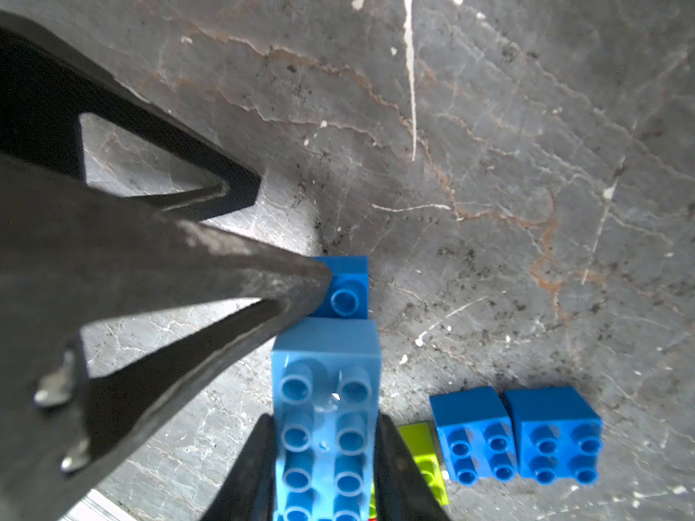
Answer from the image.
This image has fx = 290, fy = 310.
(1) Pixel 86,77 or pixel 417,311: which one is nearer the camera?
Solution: pixel 86,77
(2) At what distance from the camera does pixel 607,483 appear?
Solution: 163 millimeters
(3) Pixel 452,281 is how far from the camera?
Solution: 135 millimeters
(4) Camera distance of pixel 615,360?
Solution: 142 millimeters
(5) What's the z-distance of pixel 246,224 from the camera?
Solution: 132 millimeters
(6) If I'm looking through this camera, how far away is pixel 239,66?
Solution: 113 millimeters
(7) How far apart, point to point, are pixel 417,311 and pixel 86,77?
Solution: 140 millimeters
